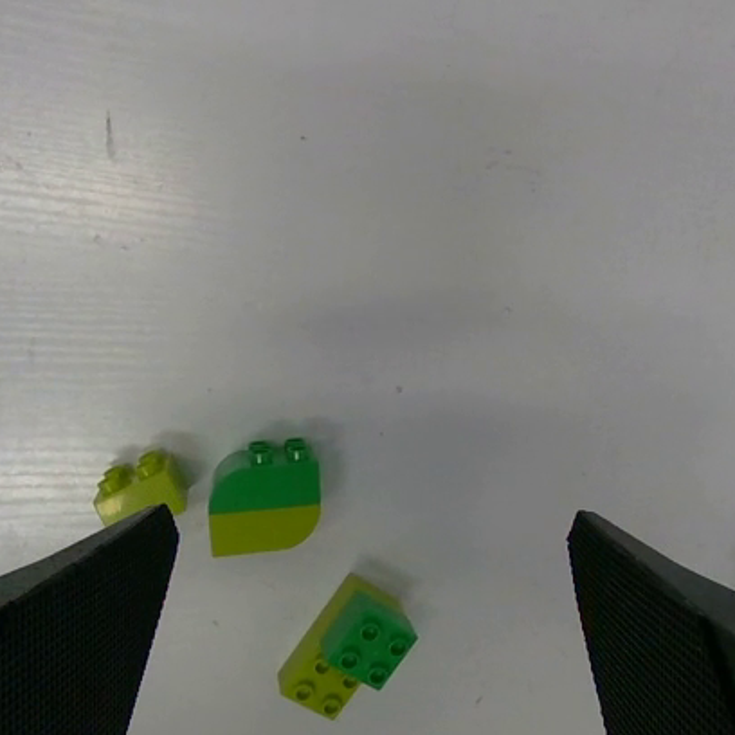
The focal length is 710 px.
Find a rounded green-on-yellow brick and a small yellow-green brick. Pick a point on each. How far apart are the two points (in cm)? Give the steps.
Rounded green-on-yellow brick: pixel (265, 499), depth ≈ 29.9 cm
Small yellow-green brick: pixel (136, 483), depth ≈ 28.7 cm
Gap across the image ≈ 5.1 cm
Depth gap = 29.9 - 28.7 = 1.2 cm
Straight-line distance = √(gap across the image² + depth gap²) = √(5.1² + 1.2²) = 5.2 cm
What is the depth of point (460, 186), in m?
0.318
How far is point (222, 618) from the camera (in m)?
0.339
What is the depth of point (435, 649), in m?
0.370
